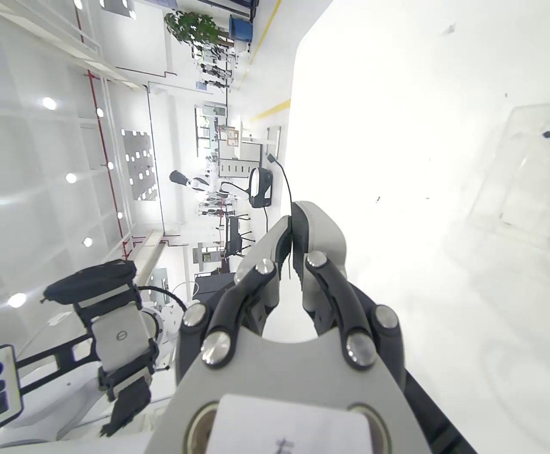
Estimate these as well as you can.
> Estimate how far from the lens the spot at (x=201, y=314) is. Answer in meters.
0.070 m
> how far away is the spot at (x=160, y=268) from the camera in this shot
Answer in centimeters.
607.2 cm
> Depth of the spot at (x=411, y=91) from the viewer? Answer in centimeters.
25.0 cm
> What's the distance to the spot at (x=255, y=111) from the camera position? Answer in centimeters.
407.4 cm
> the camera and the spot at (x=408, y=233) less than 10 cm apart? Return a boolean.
false
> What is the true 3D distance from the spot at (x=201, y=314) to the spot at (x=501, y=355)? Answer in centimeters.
26.3 cm
